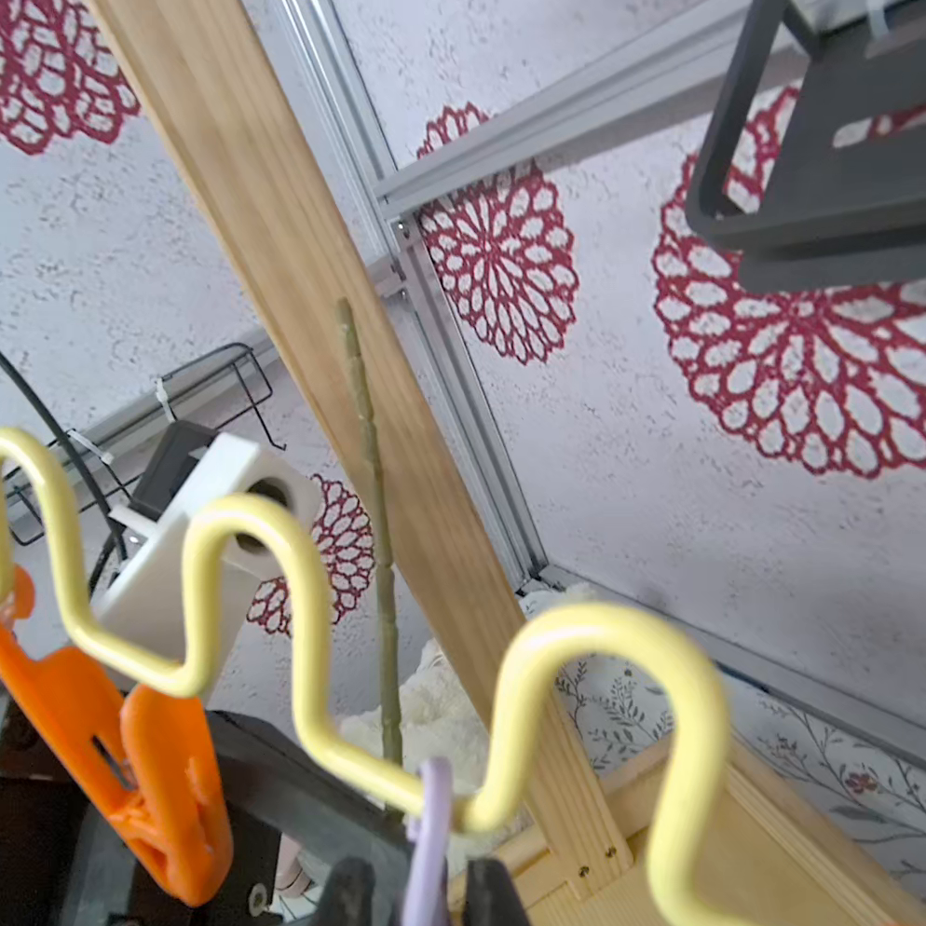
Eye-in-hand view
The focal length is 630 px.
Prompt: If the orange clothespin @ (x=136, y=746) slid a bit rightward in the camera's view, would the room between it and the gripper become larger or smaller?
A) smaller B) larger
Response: A

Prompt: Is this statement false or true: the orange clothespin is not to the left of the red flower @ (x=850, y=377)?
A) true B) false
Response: B

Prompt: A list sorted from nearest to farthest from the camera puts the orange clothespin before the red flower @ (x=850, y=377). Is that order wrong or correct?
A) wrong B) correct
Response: B

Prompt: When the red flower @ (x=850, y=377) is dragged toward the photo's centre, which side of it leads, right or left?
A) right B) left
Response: B

